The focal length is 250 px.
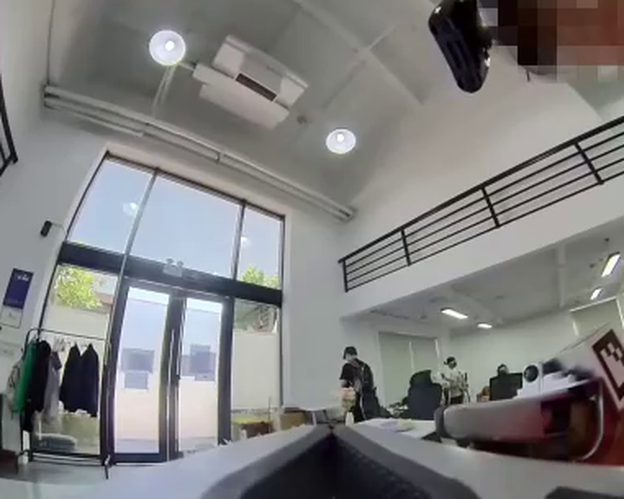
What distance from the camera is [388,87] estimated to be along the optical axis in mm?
3863

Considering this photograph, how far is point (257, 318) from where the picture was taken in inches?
148.06

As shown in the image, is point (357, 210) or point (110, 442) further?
point (357, 210)

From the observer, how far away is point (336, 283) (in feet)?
15.589

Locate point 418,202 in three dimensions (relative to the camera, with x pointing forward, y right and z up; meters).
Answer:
(4.041, 1.758, 0.835)

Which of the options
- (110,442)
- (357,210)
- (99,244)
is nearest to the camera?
(110,442)

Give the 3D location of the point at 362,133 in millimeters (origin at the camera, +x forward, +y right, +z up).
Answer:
(4624, 941, 2220)

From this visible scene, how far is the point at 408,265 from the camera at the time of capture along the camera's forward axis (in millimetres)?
3763

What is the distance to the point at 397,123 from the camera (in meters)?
4.382

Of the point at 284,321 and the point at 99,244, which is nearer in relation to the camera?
the point at 99,244

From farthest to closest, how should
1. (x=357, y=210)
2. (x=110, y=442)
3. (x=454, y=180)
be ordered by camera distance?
(x=357, y=210) → (x=454, y=180) → (x=110, y=442)

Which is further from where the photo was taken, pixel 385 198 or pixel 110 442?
pixel 385 198

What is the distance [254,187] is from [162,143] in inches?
67.59

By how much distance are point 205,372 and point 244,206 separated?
288.8 centimetres

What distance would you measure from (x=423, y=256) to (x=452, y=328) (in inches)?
147.92

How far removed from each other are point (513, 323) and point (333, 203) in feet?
17.338

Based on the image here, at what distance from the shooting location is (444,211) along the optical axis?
11.946 feet

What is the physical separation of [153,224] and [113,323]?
1.529m

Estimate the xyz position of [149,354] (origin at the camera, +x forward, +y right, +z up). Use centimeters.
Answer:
(269.3, -214.6, -128.5)

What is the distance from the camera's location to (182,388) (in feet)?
8.895

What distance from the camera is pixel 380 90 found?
3905 mm

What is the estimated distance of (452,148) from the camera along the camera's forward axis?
3774mm

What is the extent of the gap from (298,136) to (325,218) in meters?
1.693
